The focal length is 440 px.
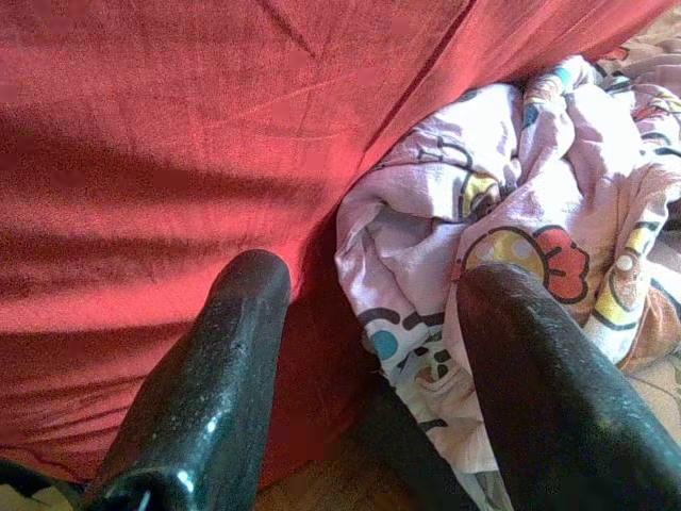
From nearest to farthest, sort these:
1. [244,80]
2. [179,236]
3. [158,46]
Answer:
[158,46]
[244,80]
[179,236]

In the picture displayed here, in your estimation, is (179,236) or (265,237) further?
(265,237)

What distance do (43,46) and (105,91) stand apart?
16 mm

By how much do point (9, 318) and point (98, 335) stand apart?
0.159ft

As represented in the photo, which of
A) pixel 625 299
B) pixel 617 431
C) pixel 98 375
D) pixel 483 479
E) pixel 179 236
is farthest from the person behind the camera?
pixel 483 479

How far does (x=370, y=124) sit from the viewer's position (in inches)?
9.01

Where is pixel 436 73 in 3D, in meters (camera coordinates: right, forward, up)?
(0.052, 0.234, 0.099)

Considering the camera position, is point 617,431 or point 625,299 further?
point 625,299

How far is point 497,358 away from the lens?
0.083 meters

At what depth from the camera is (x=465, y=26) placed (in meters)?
0.196

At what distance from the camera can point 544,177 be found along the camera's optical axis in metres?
0.357

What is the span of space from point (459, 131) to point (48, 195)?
1.066ft

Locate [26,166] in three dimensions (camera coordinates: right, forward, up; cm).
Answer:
(-7.7, 10.4, 2.1)

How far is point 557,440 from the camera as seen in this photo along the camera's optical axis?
2.43 inches

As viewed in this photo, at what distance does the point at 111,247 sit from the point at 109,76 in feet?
0.230

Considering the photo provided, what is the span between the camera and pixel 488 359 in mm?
87

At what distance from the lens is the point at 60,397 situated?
9.48 inches

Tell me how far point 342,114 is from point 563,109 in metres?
0.341

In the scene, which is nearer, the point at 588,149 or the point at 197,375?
the point at 197,375

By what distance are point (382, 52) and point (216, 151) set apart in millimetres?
78

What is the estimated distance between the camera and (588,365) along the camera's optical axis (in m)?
0.063

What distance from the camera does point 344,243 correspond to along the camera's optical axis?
362 mm

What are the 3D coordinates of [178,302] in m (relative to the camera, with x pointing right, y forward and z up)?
(-0.084, 0.220, -0.025)
